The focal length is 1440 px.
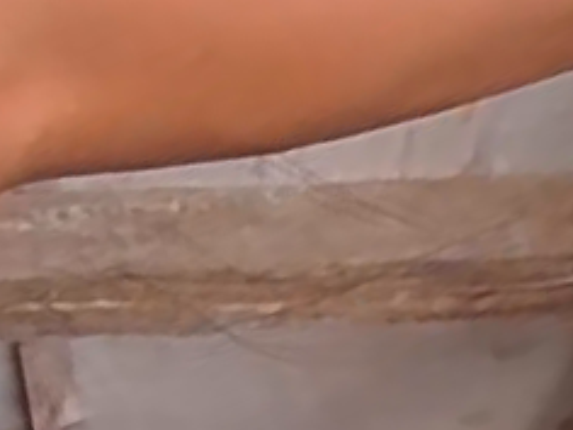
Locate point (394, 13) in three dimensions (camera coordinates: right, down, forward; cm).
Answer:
(2.3, -4.4, 31.7)

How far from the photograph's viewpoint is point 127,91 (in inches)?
12.57

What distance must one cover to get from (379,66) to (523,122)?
0.803 feet

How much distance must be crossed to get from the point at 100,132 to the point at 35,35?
0.110ft

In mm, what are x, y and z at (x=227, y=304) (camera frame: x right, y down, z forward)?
(-24, 36, 578)

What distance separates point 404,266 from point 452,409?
24.2 centimetres

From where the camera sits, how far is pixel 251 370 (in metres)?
0.720

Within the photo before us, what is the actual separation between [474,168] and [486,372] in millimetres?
210

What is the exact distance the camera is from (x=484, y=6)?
1.051 feet

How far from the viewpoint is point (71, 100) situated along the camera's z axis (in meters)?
0.318

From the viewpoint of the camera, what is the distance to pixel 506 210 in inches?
22.67

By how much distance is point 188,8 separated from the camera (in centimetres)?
30.7

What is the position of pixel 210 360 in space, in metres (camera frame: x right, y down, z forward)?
(-0.038, 0.072, 0.706)

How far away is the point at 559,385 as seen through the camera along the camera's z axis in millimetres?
776

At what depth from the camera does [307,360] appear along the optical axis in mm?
707

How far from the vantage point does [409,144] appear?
569mm
